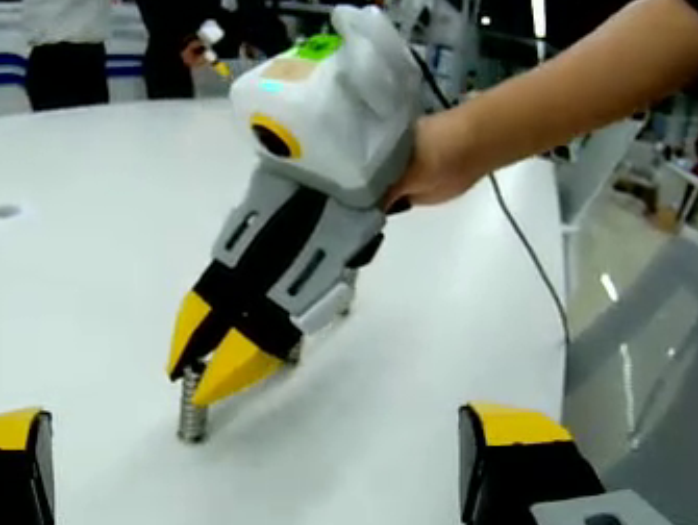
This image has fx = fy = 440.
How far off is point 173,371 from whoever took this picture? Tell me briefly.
Looks like 21.7 cm.
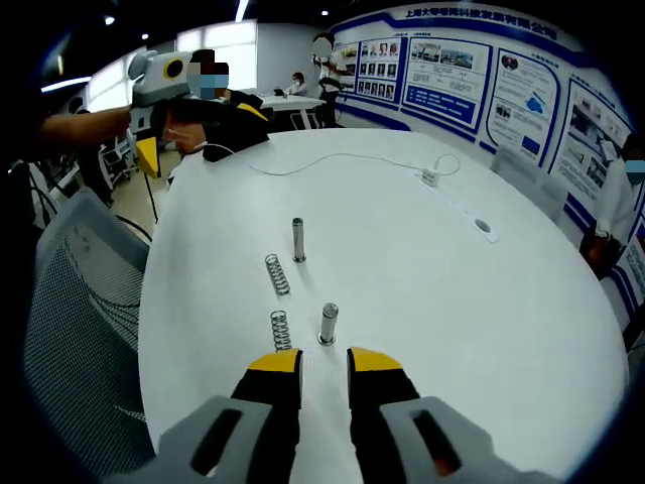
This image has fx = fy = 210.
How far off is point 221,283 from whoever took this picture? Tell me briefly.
Looks like 22.6 cm.
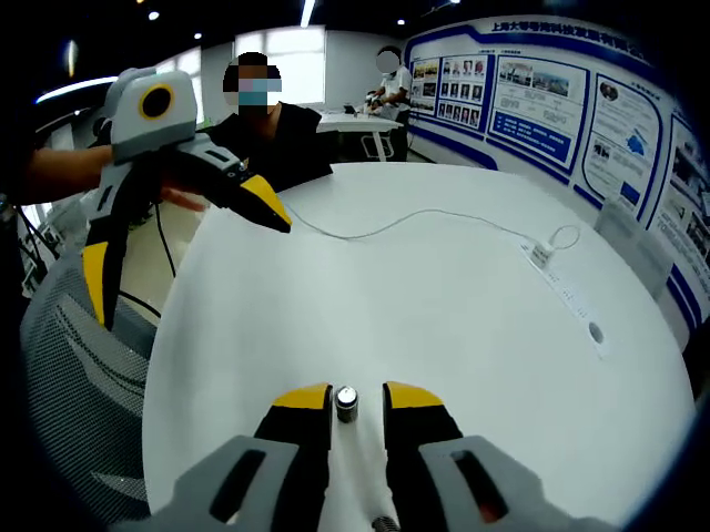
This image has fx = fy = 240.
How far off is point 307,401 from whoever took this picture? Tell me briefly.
Looks like 9.0 cm.
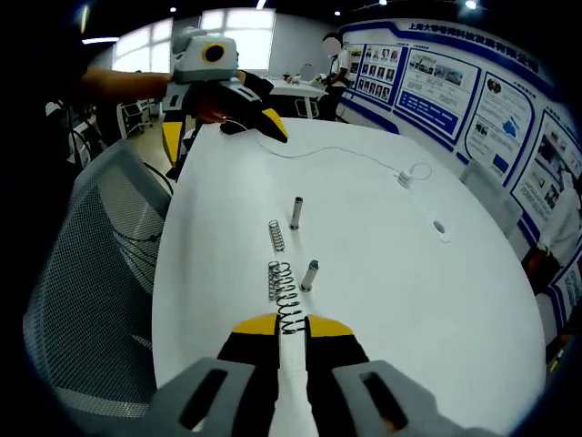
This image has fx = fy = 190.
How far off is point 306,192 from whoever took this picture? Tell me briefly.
Looks like 38.8 cm.
